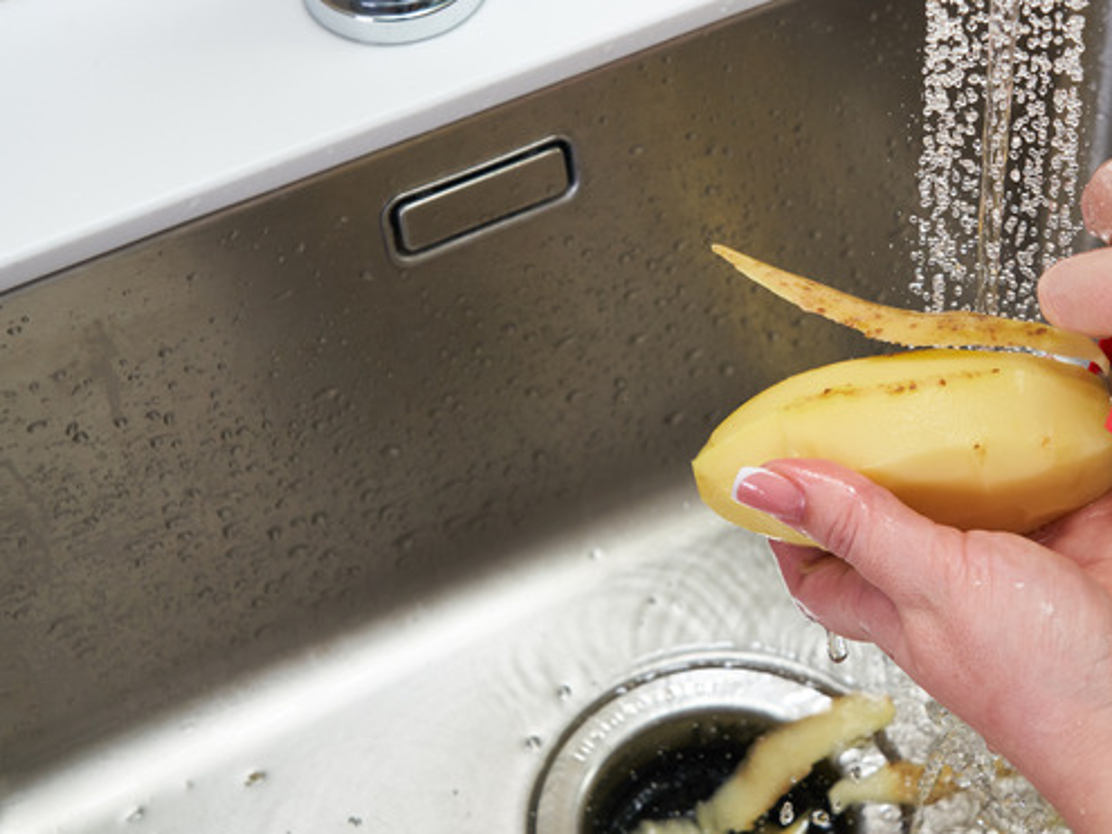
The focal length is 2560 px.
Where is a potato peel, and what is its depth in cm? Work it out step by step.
Pixel: (910, 320)
Edge pixels: (713, 248), (1108, 365)
Apparent span = sqrt((1108 - 713)**2 + (365 - 248)**2) = 412 px
True span ~ 10.7 cm
Distance = focal length * true span / apparent span = 2560 * 10.7 / 412 = 66.5 cm
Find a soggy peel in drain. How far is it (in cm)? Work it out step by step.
Pixel: (789, 760)
Edge pixels: (699, 826), (883, 695)
Apparent span = sqrt((883 - 699)**2 + (826 - 695)**2) = 226 px
True span ~ 7.1 cm
Distance = focal length * true span / apparent span = 2560 * 7.1 / 226 = 80.4 cm
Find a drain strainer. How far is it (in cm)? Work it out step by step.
Pixel: (679, 772)
Edge pixels: (544, 776), (899, 812)
Apparent span = sqrt((899 - 544)**2 + (812 - 776)**2) = 357 px
True span ~ 11.3 cm
Distance = focal length * true span / apparent span = 2560 * 11.3 / 357 = 81.0 cm
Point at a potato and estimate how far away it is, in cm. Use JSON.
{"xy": [928, 434], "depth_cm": 65.6}
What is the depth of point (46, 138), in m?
0.71
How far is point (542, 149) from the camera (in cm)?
75.2
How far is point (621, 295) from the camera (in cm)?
81.0
